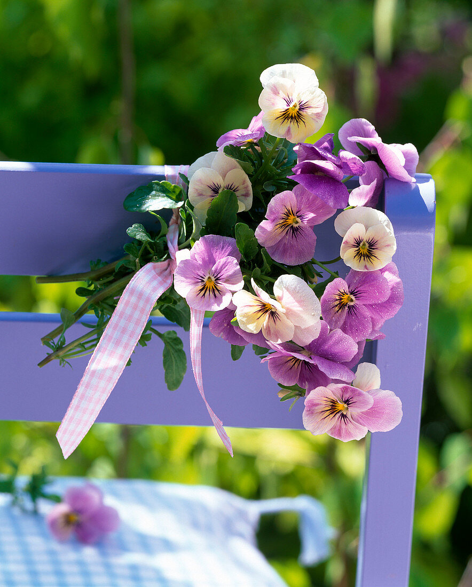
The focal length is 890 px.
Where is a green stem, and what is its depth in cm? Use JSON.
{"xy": [80, 276], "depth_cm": 41.8}
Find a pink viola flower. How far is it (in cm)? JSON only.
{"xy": [352, 407], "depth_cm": 36.4}
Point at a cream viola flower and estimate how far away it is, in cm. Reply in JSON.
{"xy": [281, 311], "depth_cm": 34.8}
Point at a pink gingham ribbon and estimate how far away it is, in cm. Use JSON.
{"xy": [127, 341], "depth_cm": 38.4}
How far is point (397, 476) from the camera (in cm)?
43.6
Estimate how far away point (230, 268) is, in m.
0.357
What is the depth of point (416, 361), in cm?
41.2
